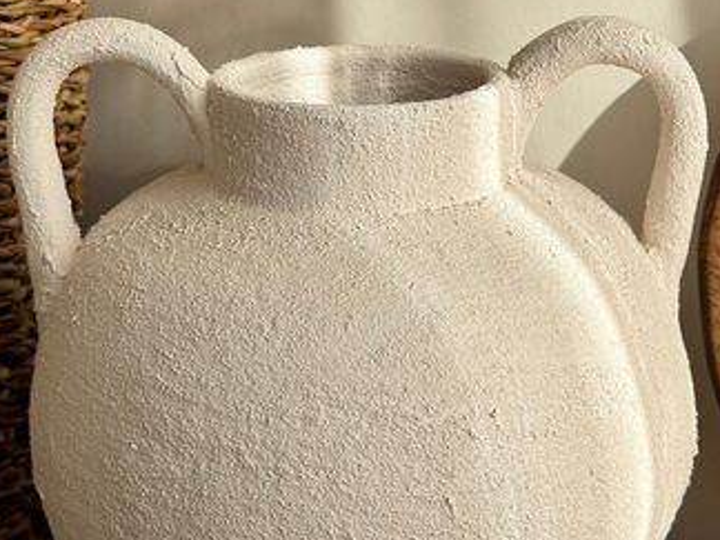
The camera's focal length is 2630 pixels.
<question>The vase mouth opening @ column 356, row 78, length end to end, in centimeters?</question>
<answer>9.2 cm</answer>
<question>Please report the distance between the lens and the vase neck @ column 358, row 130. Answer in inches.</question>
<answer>29.7 in</answer>
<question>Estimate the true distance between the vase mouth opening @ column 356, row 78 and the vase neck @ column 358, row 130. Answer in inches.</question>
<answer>3.6 in</answer>
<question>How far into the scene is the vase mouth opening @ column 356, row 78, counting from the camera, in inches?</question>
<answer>33.2 in</answer>
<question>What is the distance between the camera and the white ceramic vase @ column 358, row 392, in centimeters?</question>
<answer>73.0 cm</answer>
